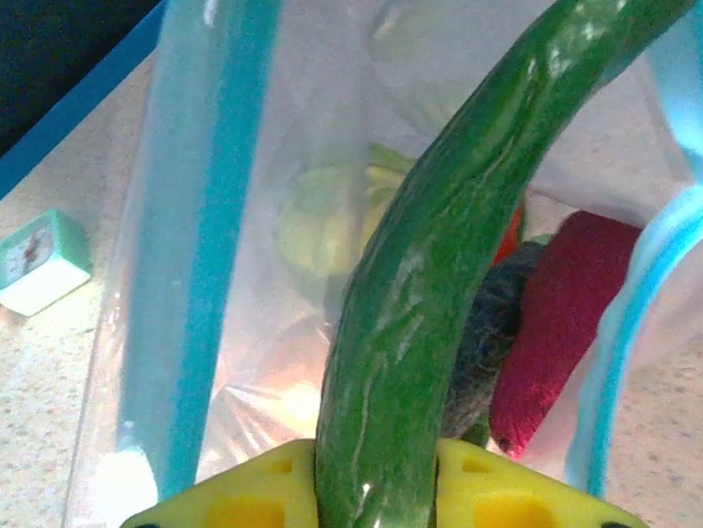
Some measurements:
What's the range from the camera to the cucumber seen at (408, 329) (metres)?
about 0.064 metres
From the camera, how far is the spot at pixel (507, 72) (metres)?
about 0.065 metres
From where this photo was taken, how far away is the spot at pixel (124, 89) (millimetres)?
about 506 millimetres
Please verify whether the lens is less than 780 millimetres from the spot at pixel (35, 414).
yes
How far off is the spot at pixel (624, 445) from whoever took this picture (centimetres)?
about 23.0 centimetres
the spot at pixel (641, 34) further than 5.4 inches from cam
no
